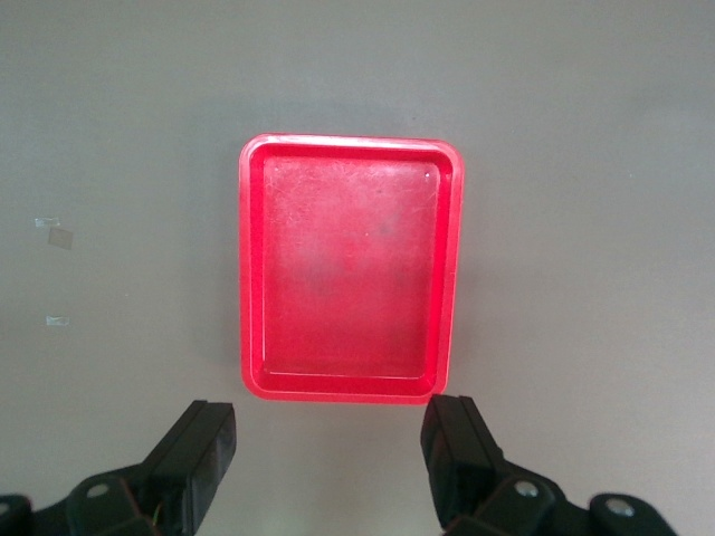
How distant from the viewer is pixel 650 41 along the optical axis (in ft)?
1.66

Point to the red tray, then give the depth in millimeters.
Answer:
(350,268), 555 millimeters

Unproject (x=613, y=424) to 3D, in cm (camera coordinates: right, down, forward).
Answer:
(35.2, 21.6, 59.5)

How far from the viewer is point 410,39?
508 millimetres

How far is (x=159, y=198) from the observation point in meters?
0.54

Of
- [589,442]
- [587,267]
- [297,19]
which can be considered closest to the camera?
[297,19]

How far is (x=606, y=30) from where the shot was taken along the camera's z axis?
0.51 metres

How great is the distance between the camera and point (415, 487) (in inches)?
24.14

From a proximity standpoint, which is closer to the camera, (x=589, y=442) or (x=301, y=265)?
(x=301, y=265)

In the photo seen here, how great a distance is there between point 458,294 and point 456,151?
180 mm

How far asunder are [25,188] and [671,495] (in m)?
0.97

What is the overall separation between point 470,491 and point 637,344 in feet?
1.76

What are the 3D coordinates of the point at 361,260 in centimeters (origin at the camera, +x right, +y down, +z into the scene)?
(0.1, -1.2, 55.3)

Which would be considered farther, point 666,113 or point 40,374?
point 40,374

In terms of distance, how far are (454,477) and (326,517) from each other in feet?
1.82

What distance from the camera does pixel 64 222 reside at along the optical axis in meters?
0.55

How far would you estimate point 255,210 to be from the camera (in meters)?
0.53

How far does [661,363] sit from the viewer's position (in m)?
0.58
